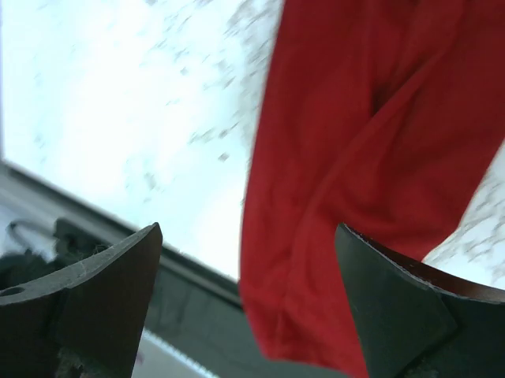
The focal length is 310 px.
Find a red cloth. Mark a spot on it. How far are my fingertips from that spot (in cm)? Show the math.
Where the fingertips would meet: pixel (247, 233), depth ≈ 14.9 cm
Red cloth: pixel (381, 131), depth ≈ 25.7 cm
Ahead = object depth - fingertip depth = 25.7 - 14.9 = 10.8 cm
Right of the fingertips ≈ 11.1 cm
Down from the fingertips ≈ -6.9 cm
Total distance = √(ahead² + right² + down²) = √(10.8² + 11.1² + (-6.9)²) = 17.0 cm
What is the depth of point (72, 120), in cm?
43.5
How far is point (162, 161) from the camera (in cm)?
38.0
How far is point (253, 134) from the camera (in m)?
0.321
